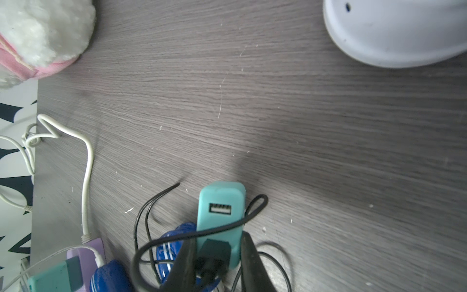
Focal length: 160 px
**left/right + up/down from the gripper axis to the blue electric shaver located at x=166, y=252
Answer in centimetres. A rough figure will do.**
Left: 6 centimetres and down: 6 centimetres.

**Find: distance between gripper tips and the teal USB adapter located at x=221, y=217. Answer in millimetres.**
About 15 millimetres.

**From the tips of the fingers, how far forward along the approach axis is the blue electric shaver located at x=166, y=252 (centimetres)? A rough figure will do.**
About 3 centimetres.

